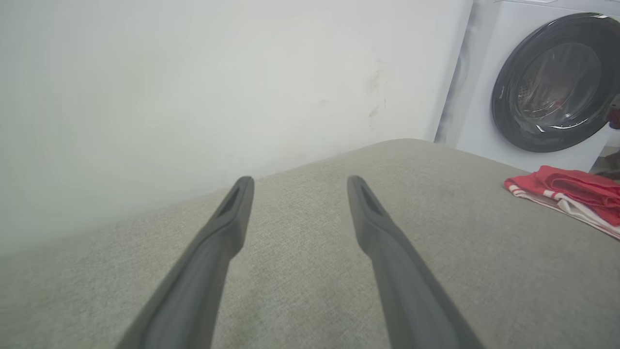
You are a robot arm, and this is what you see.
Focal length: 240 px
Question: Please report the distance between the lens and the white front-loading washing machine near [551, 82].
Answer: 78.6 cm

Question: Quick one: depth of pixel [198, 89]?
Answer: 41.0 cm

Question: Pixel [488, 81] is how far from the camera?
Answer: 86.1 cm

